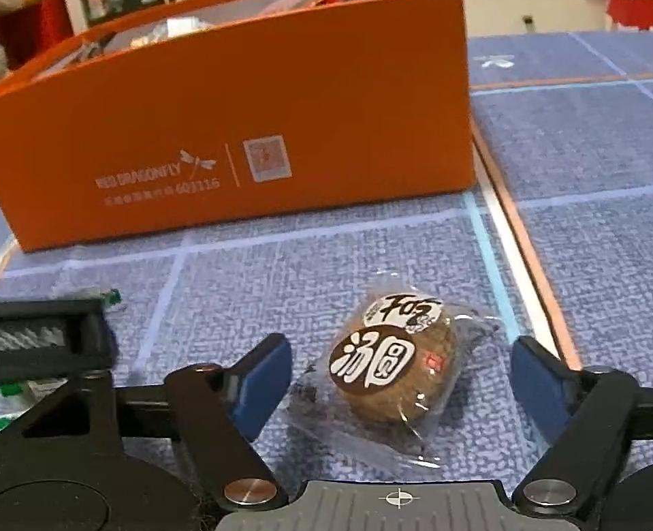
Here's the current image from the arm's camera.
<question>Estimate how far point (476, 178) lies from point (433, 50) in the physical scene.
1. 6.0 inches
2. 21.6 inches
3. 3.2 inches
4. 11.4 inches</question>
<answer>3</answer>
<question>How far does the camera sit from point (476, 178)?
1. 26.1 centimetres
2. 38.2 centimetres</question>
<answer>1</answer>
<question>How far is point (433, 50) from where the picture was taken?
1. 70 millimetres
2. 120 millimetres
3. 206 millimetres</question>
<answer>3</answer>
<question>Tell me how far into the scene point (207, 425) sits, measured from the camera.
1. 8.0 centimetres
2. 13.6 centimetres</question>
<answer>1</answer>
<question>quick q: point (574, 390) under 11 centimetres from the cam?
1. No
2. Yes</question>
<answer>2</answer>
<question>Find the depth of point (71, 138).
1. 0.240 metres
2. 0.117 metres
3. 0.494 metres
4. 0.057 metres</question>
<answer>1</answer>
